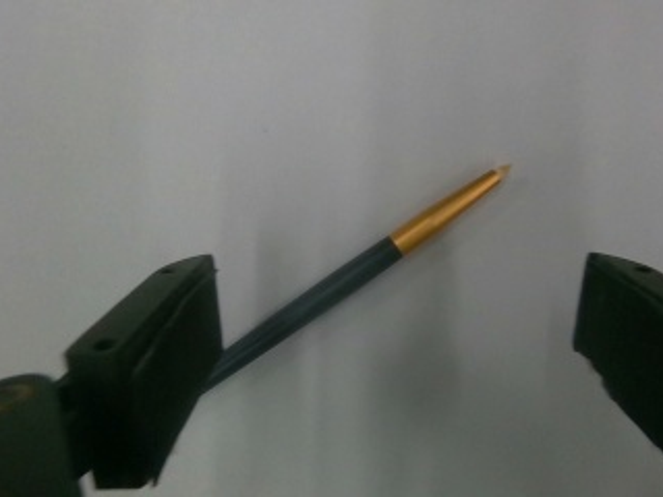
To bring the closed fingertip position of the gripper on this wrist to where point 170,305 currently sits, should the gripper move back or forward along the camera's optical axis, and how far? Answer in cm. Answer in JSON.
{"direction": "back", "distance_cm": 3.7}

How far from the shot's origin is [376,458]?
5.23 inches

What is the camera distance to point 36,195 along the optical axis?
13.5cm

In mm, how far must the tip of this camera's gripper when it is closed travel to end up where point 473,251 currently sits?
35

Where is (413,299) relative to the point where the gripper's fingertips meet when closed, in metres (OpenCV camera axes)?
(0.009, 0.008, 0.020)

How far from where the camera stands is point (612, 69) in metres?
0.133

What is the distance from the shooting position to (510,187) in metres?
0.133

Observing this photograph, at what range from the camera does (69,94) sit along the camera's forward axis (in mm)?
136

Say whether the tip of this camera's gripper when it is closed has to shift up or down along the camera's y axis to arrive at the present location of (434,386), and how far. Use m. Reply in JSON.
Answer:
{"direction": "down", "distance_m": 0.034}

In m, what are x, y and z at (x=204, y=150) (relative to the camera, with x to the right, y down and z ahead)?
(-0.037, -0.029, 0.135)

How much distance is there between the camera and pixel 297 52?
0.135m

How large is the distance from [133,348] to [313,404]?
7.9 centimetres

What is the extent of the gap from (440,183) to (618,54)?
6.9cm

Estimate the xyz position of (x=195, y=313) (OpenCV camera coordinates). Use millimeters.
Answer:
(-25, 12, 84)

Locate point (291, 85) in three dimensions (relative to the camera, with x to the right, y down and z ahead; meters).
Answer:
(-0.012, -0.048, 0.135)

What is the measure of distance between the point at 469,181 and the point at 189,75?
0.089 meters

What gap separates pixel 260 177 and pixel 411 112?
49 millimetres

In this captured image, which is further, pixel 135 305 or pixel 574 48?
pixel 574 48

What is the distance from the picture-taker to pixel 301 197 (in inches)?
5.28

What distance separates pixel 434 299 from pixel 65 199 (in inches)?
4.44

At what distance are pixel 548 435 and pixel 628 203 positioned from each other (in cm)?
7.5

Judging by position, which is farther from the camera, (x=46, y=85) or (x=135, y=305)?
(x=46, y=85)

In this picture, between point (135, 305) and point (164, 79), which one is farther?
point (164, 79)

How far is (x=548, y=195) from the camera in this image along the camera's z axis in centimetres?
13.3

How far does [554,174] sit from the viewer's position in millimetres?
133
